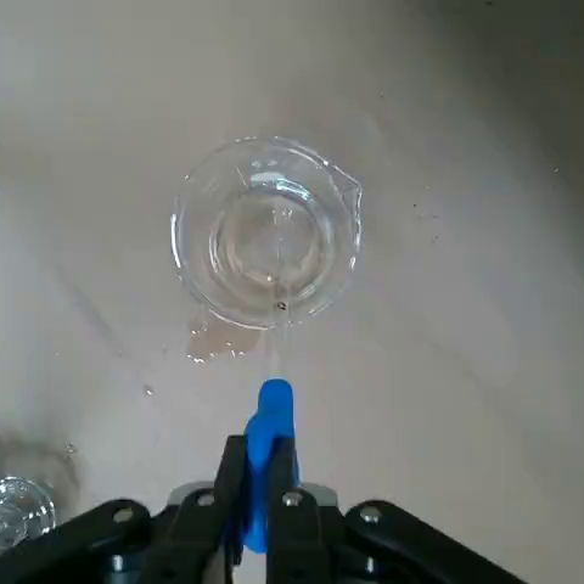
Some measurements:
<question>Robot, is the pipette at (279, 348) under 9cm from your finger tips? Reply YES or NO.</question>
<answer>NO.</answer>
